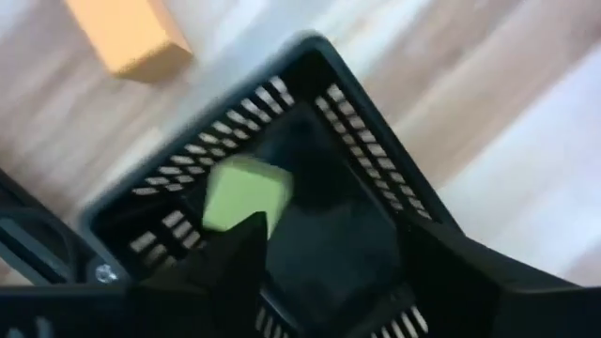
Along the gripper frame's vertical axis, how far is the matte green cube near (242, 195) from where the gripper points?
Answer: up 0.3 cm
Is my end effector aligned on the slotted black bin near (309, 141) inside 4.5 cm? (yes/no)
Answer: yes
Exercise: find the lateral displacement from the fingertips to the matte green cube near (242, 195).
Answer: left 3.5 cm
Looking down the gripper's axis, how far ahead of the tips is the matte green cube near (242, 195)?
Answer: around 1.9 cm
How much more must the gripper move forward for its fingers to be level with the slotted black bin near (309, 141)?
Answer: around 5.6 cm
